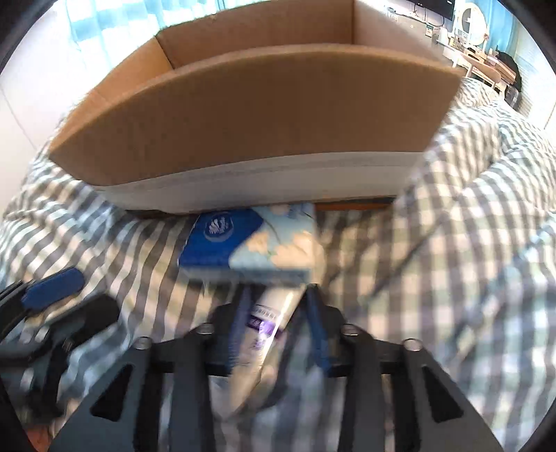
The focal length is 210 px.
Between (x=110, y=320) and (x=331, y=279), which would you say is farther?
(x=331, y=279)

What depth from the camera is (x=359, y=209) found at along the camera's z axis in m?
0.14

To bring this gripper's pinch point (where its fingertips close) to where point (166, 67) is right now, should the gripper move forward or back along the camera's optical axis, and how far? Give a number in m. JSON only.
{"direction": "forward", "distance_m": 0.034}

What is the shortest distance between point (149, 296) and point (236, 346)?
8.4 centimetres

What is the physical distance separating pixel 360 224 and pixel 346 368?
3.93 inches

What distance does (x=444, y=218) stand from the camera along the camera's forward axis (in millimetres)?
106

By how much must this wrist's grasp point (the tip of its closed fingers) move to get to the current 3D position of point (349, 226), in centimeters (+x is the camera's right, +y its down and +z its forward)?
(4.8, -4.1, 1.3)

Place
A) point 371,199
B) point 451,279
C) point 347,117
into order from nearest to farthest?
1. point 347,117
2. point 451,279
3. point 371,199

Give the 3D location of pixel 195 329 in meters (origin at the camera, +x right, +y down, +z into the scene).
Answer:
(-0.033, 0.038, 0.075)

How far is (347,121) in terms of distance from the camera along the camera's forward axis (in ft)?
0.22

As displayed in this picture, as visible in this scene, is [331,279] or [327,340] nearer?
[327,340]

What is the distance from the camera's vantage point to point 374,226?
13.5cm

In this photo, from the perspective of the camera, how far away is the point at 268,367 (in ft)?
0.31

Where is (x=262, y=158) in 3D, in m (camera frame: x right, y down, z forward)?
(-0.006, -0.032, 0.086)

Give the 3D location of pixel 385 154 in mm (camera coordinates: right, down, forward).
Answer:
(47, -34, 80)

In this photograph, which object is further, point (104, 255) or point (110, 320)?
point (104, 255)

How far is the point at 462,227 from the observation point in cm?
9.6

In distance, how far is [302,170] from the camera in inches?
3.67

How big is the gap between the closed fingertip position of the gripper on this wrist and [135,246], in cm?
11.5

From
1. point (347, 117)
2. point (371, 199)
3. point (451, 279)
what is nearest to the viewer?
point (347, 117)

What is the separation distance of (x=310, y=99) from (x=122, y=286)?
0.16m

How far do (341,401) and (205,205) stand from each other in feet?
0.43

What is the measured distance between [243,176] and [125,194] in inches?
3.26

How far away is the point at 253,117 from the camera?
67 millimetres

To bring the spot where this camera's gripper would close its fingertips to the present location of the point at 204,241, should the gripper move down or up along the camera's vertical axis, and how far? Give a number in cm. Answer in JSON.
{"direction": "up", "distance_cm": 3.2}

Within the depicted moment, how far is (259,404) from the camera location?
0.277 ft

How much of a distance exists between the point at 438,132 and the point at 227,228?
115 millimetres
